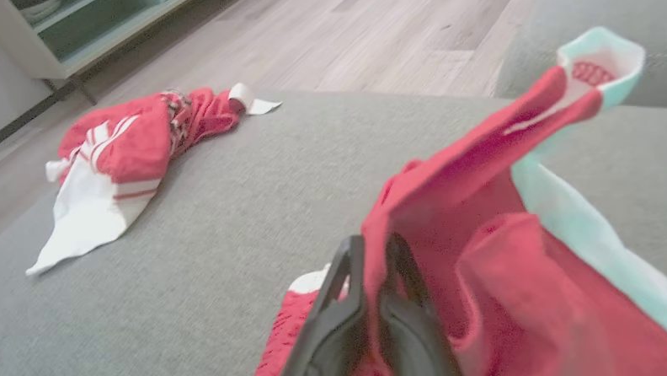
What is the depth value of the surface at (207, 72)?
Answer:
about 1.674 meters
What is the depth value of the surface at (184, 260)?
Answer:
about 0.299 meters
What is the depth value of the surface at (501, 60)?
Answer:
about 1.059 meters
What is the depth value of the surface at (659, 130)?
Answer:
about 0.249 meters
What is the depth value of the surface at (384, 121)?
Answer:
about 0.360 meters
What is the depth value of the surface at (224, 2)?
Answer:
about 2.368 meters
